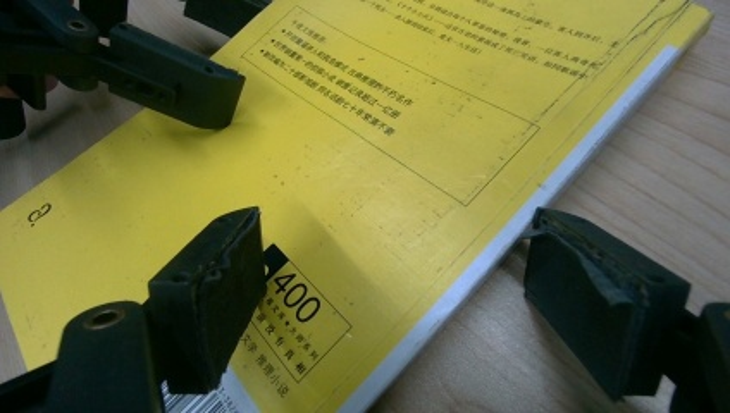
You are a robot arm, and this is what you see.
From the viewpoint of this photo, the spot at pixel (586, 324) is 69 millimetres away.
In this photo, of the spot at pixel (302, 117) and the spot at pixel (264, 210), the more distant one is the spot at pixel (302, 117).
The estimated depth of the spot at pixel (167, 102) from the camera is 125 millimetres.
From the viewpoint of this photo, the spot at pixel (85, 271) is 127 millimetres away.
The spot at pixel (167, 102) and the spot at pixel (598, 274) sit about 131 millimetres from each other.
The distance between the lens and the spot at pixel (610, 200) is 111 millimetres.
